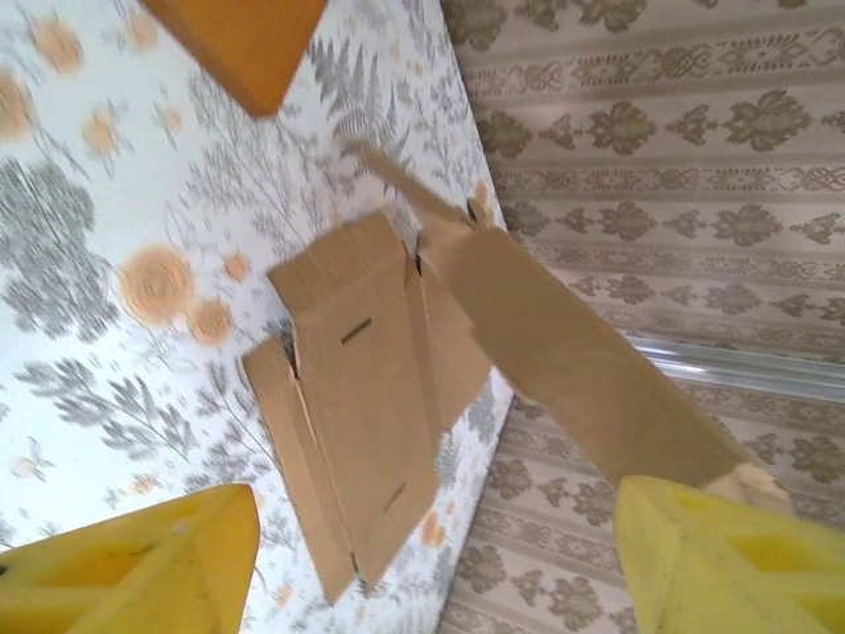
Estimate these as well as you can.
Pushing the cardboard near (353, 422) to the orange wooden block near (251, 45) moves it, in depth from the camera, closer
For the orange wooden block near (251, 45) to be centred across the width of the image, it must move to the right.
In the image, the sideways direction toward the cardboard near (353, 422) for the gripper is left.
The answer for where the orange wooden block near (251, 45) is vertically in the image relative to the cardboard near (353, 422) is up.
